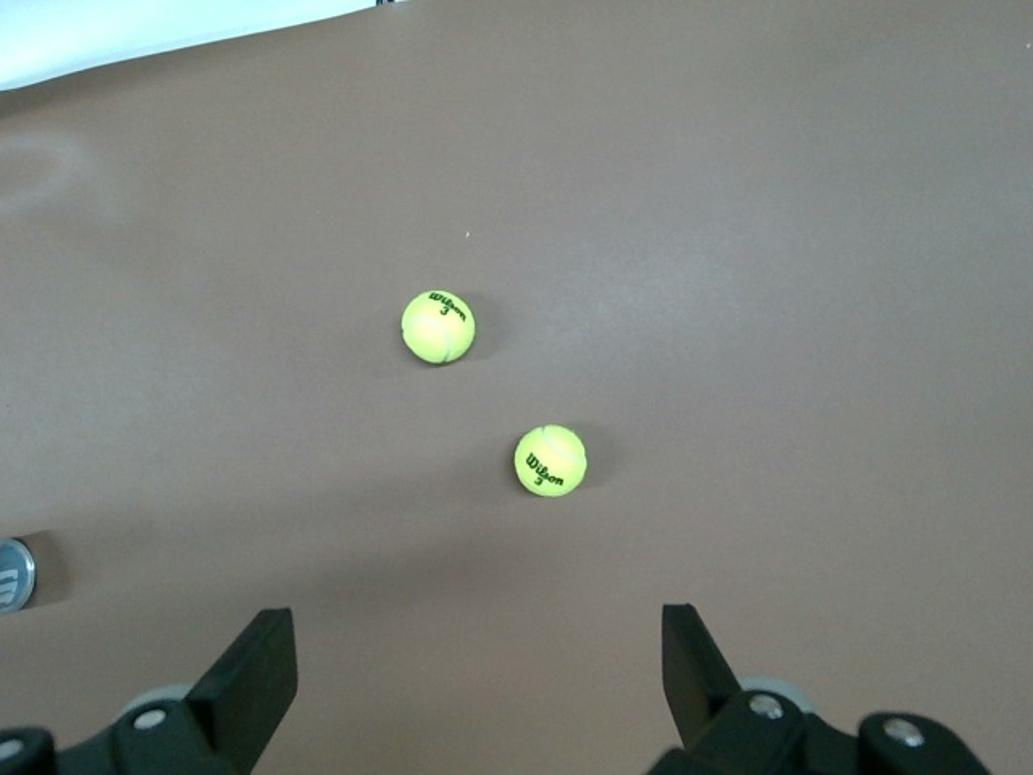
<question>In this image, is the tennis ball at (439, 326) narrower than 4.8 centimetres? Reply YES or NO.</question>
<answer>NO</answer>
